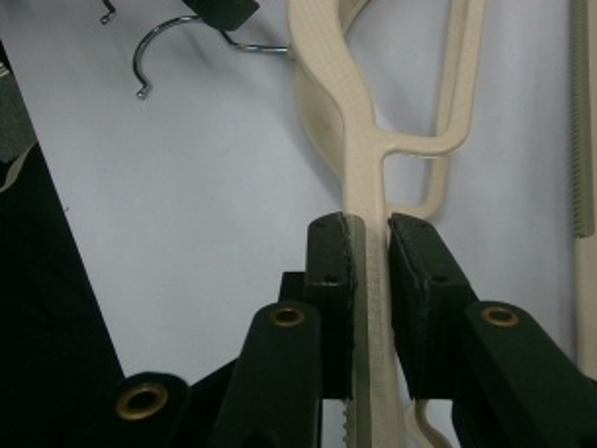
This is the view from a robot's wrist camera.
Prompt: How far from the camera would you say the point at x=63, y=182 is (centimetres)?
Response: 19.1cm.

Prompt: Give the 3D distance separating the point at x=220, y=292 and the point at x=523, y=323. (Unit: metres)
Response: 0.114m.

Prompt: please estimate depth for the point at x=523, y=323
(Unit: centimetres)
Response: 6.4cm.

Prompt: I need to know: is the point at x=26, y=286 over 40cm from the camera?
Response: No.

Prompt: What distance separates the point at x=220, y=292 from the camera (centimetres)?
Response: 15.9cm.

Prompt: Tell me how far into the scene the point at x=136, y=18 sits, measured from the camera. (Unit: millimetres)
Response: 224mm.

